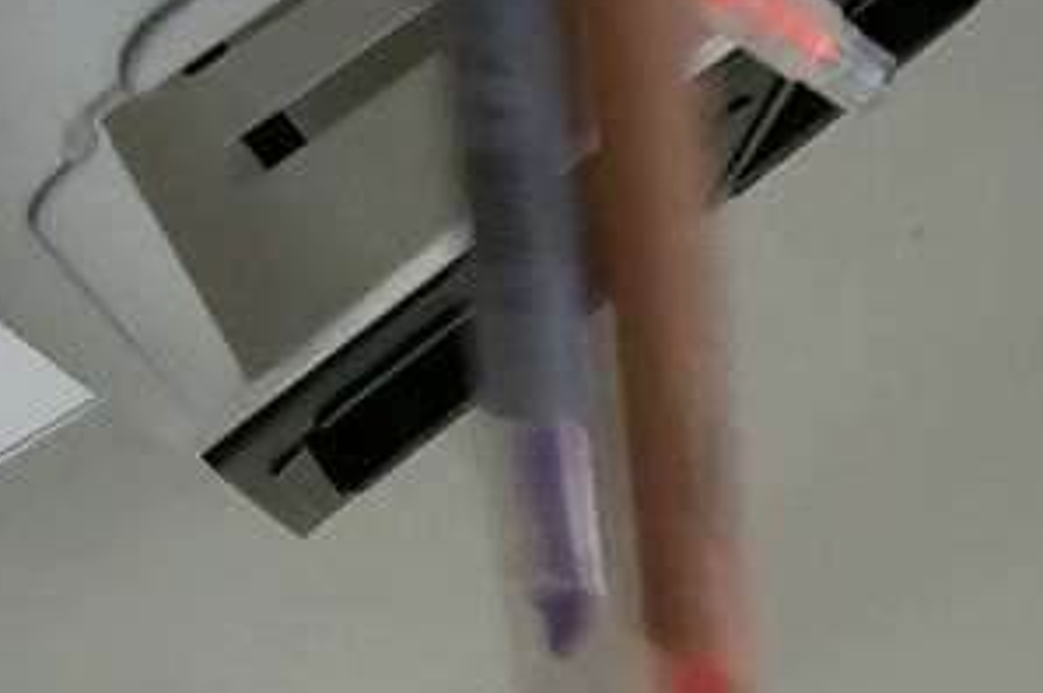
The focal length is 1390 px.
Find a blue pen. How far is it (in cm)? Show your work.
Location: (526, 344)
Opposite edges: (472, 318), (584, 305)
Apparent size = sqrt((584 - 472)^2 + (318 - 305)^2) = 113 px
True size: about 1.0 cm
Distance = focal length * true size / apparent size = 1390 * 1.0 / 113 = 12.3 cm
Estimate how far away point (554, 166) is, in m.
0.119
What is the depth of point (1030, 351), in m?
0.479
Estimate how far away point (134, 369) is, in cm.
10.9
